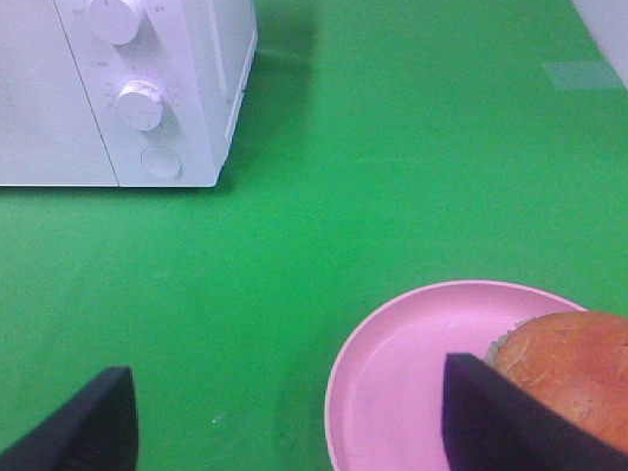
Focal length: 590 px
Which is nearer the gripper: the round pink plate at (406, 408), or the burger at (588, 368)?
the burger
